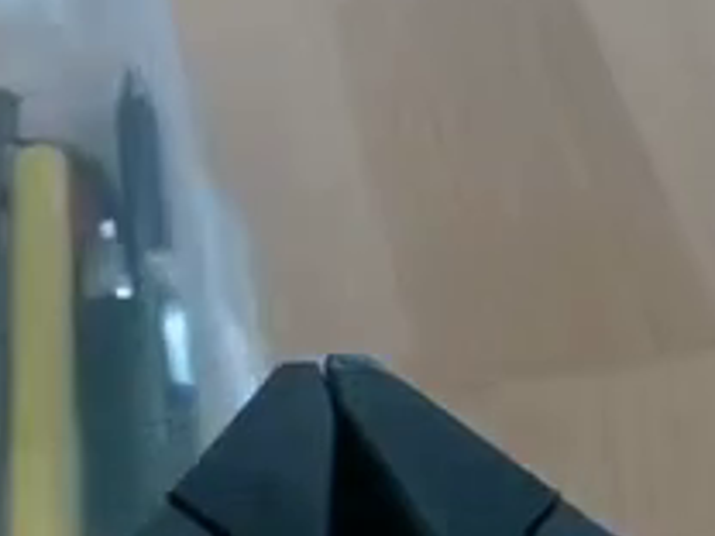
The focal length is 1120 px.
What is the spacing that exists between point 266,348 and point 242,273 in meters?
0.016

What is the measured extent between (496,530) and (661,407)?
0.124 m

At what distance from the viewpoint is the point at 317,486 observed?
0.078m

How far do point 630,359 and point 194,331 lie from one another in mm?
75

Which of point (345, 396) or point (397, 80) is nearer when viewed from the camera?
point (345, 396)

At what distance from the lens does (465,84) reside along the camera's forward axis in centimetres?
22.3

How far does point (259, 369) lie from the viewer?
195mm

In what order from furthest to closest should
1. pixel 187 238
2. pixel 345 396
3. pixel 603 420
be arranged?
pixel 187 238
pixel 603 420
pixel 345 396

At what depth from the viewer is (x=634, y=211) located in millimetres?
208

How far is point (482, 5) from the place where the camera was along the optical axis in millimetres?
233

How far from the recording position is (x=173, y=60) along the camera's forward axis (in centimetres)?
23.0

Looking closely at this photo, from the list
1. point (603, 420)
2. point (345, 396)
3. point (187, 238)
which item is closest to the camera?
point (345, 396)

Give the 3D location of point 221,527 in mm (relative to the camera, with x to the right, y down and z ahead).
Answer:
(-9, 16, 70)

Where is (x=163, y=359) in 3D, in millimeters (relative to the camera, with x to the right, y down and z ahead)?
(-36, 17, 201)

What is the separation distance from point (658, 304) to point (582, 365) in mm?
18

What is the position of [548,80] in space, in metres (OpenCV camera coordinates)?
(0.036, -0.036, 0.223)

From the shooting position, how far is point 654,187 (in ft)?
0.690

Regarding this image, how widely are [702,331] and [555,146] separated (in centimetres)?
4.3

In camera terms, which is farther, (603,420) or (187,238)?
(187,238)

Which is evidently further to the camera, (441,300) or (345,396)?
(441,300)

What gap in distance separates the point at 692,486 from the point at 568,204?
5.4 centimetres

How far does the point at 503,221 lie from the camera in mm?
208

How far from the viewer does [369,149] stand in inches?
8.53
